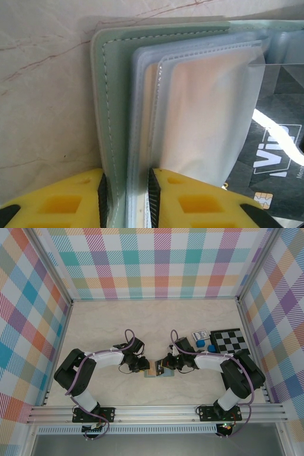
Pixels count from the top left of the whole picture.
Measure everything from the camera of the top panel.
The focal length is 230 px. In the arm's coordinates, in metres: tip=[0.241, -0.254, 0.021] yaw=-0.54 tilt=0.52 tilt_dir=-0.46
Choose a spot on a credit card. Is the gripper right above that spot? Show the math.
Credit card: at (281, 154)
Spot straight below the gripper: (129, 180)
Gap right in the picture: about 0.073 m
Gap up in the picture: about -0.003 m
Picture right, in the arm's axes = (cos(yaw), sin(yaw)) = (cos(-0.54), sin(-0.54)) = (0.858, -0.514)
Picture up, in the arm's axes = (-sin(yaw), cos(yaw)) = (0.514, 0.858)
Move = gap right * picture right + gap up * picture up = 0.073 * (0.858, -0.514) + (-0.003) * (0.514, 0.858) = (0.061, -0.040) m
Target = tip + move = (0.241, -0.254) + (0.061, -0.040) = (0.302, -0.294) m
Distance to move = sqrt(0.061^2 + (-0.040)^2) = 0.073 m
Lined up (within 0.02 m)? 0.073 >= 0.02, so no
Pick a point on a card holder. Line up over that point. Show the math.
Card holder: at (113, 98)
Spot straight below the gripper: (129, 180)
Gap right in the picture: about -0.005 m
Gap up in the picture: about 0.036 m
Picture right, in the arm's axes = (cos(yaw), sin(yaw)) = (cos(-0.54), sin(-0.54)) = (0.858, -0.514)
Picture up, in the arm's axes = (-sin(yaw), cos(yaw)) = (0.514, 0.858)
Move = gap right * picture right + gap up * picture up = -0.005 * (0.858, -0.514) + 0.036 * (0.514, 0.858) = (0.014, 0.033) m
Target = tip + move = (0.241, -0.254) + (0.014, 0.033) = (0.255, -0.221) m
Distance to move = sqrt(0.014^2 + 0.033^2) = 0.036 m
Lined up to begin with (within 0.02 m)? 0.036 >= 0.02, so no
